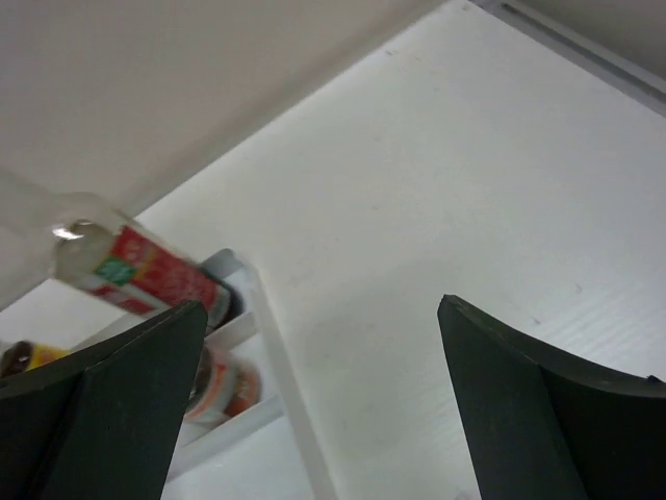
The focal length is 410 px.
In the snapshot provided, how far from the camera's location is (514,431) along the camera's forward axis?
0.086 m

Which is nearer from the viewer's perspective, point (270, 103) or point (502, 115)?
point (502, 115)

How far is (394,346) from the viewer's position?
0.328m

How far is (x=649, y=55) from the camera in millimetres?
379

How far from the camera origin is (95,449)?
0.082 meters

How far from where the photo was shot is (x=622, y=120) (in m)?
0.341

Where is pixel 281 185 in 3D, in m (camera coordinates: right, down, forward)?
(-0.062, -0.079, 0.477)

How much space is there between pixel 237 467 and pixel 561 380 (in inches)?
12.67

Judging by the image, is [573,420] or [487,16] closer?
[573,420]

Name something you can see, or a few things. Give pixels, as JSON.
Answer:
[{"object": "clear bottle", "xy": [125, 271]}]

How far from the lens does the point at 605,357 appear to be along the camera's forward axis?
266mm

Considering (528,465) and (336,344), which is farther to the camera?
(336,344)

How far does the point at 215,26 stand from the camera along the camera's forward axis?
455 millimetres

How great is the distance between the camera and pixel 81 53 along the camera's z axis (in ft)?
1.414

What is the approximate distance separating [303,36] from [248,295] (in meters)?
0.321

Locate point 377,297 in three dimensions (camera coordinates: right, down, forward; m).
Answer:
(0.037, 0.038, 0.356)

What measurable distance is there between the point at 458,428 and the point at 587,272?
14.6 centimetres

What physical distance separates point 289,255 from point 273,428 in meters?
0.165
